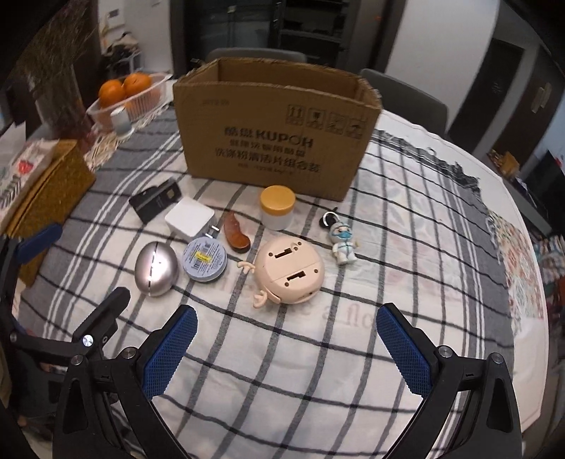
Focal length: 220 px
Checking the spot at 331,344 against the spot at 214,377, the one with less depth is the spot at 214,377.
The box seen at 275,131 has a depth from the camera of 0.216 m.
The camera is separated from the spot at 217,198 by 0.283 m.
